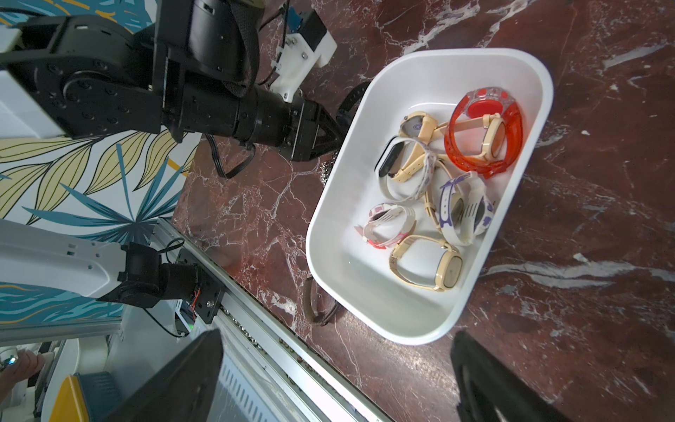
how far left right up down to get on the white storage box @ (425, 82)
Answer in centimetres. Just the number. Count left and down as positive.
Answer:
[-10.1, -8.6]
From the fingertips, how far forward (along the gripper axis) is the white storage box @ (425, 82), in centimetres? Just the number.
Answer:
22.9
What left-right shift would put the TCP in line with the brown strap @ (317, 320), in centimetres? Just the number. Positive means left.
Answer:
2.0
